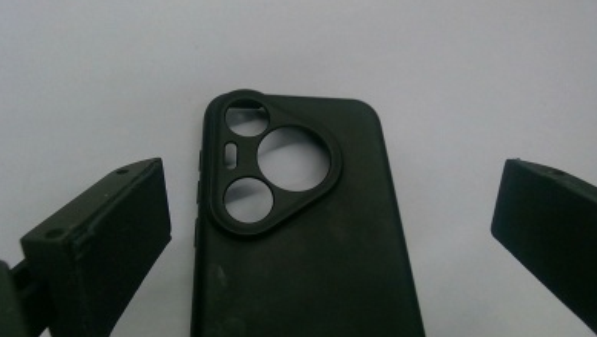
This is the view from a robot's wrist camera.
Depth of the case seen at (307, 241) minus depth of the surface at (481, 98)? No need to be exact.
About -6 centimetres.
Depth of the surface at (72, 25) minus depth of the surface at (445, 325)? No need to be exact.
About 3 centimetres.
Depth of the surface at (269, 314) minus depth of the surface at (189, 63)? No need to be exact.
About -5 centimetres.
